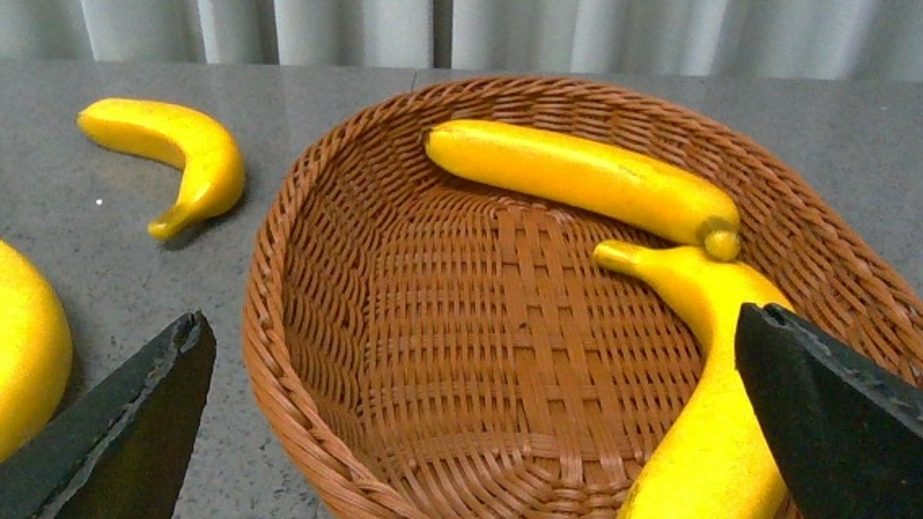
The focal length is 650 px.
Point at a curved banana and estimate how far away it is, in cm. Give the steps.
Pixel: (642, 191)
Edges: (433, 128), (737, 225)
Apparent span = √((737 − 433)² + (225 − 128)²) = 319 px
True span ≈ 17.7 cm
Distance = focal length × true span / apparent span = 650 × 17.7 / 319 = 36.1 cm
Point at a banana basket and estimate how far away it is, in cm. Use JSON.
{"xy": [472, 389], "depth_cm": 27.6}
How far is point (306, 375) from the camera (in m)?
0.237
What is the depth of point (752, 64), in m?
0.636
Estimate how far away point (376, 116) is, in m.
0.385
